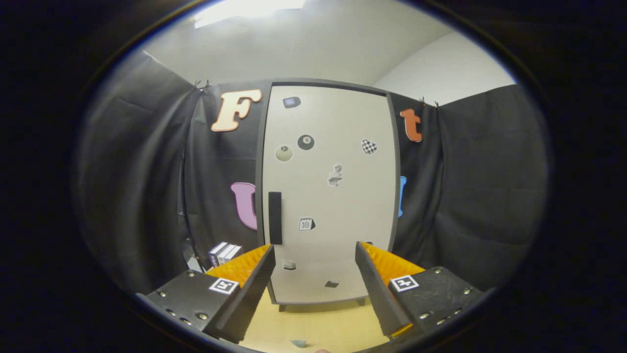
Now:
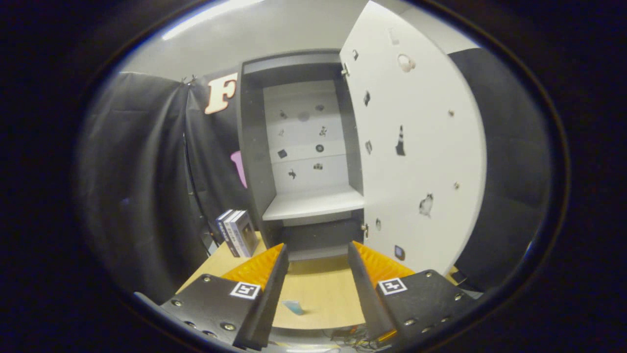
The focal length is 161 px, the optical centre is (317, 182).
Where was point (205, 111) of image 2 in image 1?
[212, 127]
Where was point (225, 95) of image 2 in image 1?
[237, 114]
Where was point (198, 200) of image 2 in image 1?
[187, 222]
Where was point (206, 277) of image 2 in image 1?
on the gripper
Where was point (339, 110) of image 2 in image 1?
hidden
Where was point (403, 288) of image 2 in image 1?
on the gripper
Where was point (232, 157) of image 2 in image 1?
[233, 186]
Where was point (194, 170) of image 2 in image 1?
[188, 190]
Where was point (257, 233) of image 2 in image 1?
hidden
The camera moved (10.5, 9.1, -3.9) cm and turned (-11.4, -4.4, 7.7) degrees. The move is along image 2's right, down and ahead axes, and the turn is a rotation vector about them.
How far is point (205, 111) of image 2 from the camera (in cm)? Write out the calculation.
In image 1: (212, 127)
Lens distortion: too large to triangulate
Depth: about 75.2 cm
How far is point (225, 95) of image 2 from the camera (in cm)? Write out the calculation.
In image 1: (237, 114)
Lens distortion: too large to triangulate
Depth: about 74.4 cm
